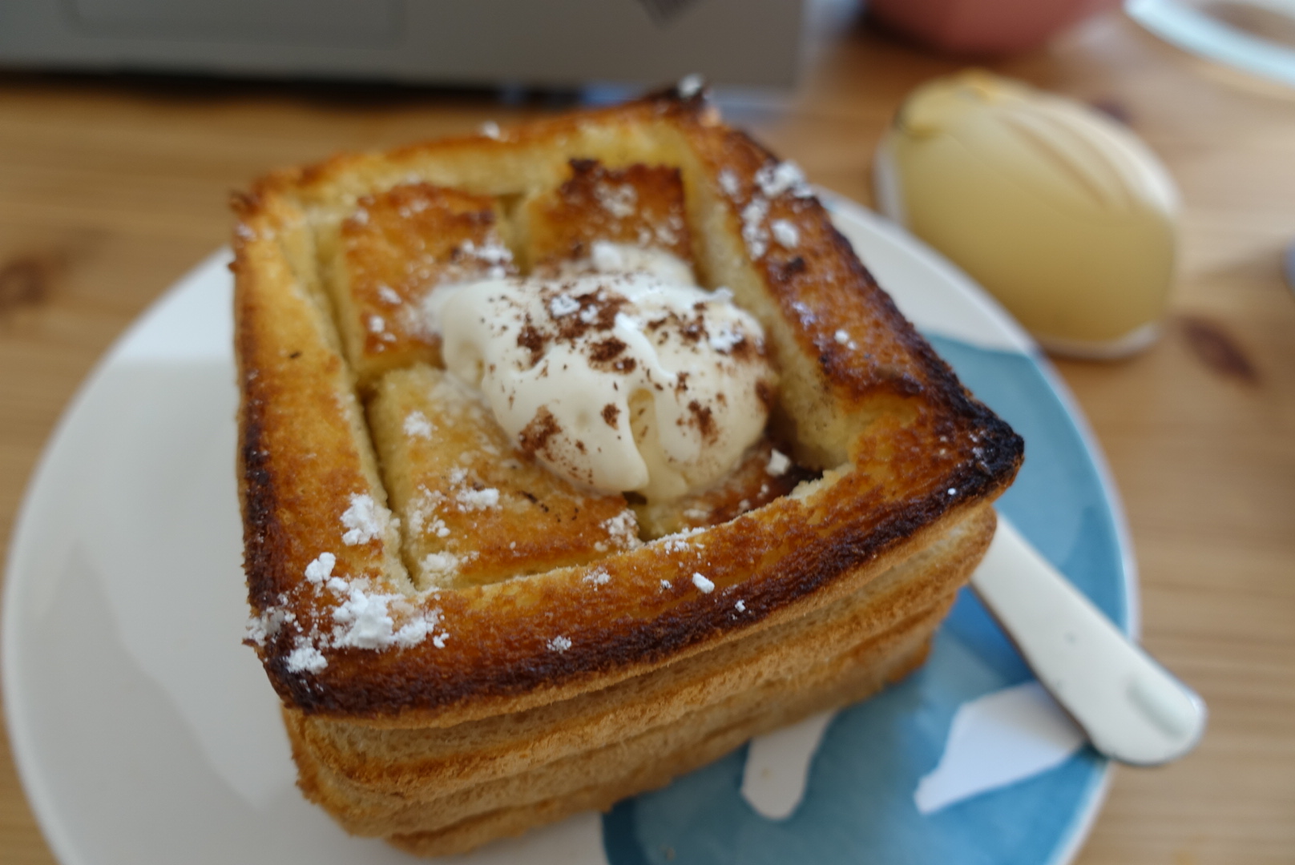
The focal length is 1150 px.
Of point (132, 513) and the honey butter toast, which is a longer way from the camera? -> point (132, 513)
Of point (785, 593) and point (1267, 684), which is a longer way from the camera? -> point (1267, 684)
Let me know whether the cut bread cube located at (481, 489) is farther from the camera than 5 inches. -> yep
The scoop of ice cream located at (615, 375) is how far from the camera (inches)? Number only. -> 6.5
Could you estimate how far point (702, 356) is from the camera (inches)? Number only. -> 6.7
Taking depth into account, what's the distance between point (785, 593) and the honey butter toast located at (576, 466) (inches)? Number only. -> 1.4
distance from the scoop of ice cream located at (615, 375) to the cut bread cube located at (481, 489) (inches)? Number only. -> 1.0
